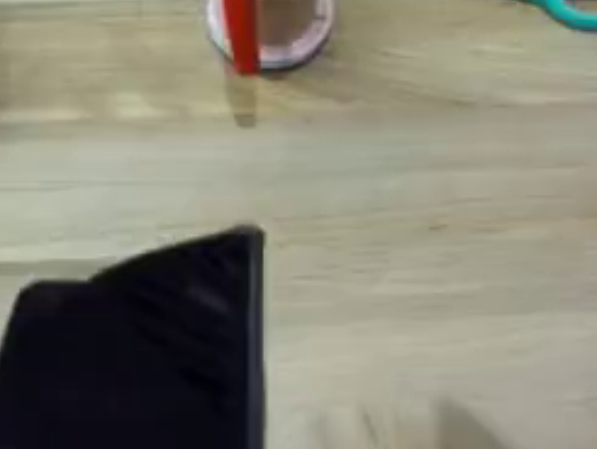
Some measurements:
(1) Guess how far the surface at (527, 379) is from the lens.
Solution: about 49.6 cm
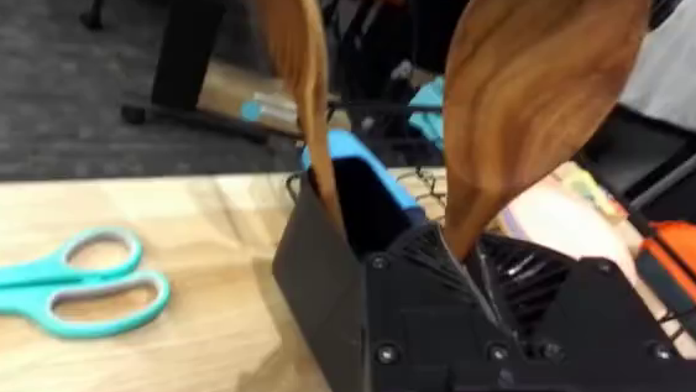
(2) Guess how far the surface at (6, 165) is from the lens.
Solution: about 125.4 cm
